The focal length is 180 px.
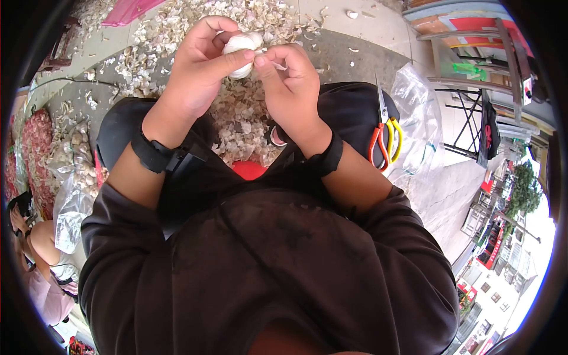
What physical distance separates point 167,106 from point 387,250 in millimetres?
294

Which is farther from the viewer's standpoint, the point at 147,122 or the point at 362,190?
the point at 362,190

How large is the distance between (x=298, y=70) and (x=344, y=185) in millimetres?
174

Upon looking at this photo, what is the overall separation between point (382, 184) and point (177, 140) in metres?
0.309

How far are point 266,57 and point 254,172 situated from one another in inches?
21.05

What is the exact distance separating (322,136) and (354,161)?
0.065 metres

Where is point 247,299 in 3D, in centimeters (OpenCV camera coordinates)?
(-3.1, 10.3, 12.5)

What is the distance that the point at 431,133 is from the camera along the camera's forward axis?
1.114 ft

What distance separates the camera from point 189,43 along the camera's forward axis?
0.133m

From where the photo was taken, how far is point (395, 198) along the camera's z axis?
268 mm

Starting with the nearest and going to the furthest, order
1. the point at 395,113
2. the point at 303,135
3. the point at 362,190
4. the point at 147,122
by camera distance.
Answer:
the point at 147,122, the point at 303,135, the point at 362,190, the point at 395,113

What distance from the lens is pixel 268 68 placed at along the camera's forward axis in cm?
18.6

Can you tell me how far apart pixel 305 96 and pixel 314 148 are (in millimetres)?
76

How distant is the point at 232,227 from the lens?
0.202 meters

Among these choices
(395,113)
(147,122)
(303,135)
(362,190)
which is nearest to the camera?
(147,122)

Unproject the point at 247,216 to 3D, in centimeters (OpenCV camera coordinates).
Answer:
(-4.4, 4.9, 21.9)

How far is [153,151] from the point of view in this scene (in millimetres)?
169

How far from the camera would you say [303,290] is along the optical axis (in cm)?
13.8

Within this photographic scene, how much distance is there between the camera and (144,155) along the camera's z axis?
16.4 cm

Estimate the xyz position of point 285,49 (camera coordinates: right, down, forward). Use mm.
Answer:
(2, -144, 170)

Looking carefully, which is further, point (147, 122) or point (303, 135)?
point (303, 135)

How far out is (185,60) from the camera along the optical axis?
0.139 m
